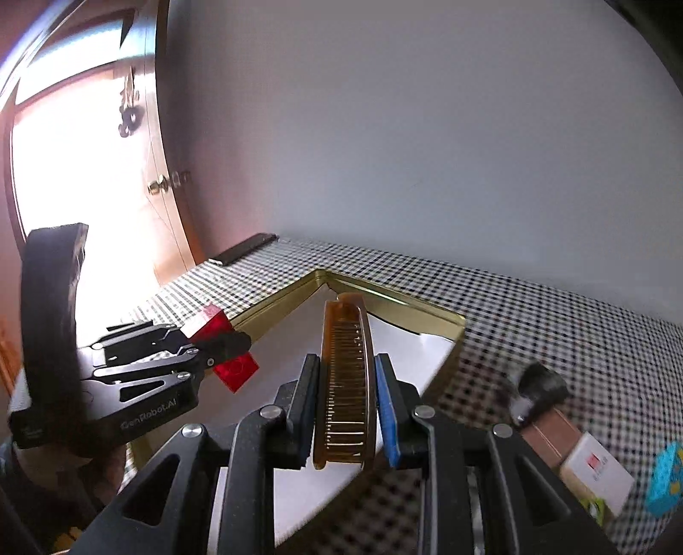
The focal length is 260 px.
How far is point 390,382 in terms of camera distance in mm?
92

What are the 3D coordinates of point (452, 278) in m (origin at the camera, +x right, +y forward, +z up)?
(0.162, 0.372, 0.021)

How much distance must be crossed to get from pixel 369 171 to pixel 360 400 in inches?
16.26

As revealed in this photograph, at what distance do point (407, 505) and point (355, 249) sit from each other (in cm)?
42.9

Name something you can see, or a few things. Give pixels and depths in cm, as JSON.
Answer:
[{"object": "blurred dark-capped box", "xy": [553, 414], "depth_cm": 14.8}, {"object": "brown comb", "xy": [345, 375], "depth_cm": 10.8}]

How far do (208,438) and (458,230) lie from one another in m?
0.416

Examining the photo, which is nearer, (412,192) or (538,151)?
(538,151)

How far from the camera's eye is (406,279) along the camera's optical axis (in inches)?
15.16

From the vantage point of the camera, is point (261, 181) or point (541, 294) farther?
point (261, 181)

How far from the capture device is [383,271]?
412 millimetres

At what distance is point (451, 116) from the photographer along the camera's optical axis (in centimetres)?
29.3

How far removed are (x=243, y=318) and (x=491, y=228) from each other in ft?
1.196

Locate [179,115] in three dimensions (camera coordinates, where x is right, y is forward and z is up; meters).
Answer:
(-0.600, 0.641, 0.643)

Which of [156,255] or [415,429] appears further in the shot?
[156,255]

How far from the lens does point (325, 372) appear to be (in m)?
0.110

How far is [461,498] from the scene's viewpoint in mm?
41

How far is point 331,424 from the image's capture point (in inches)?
3.63

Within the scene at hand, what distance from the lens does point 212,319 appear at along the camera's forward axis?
15.8 cm
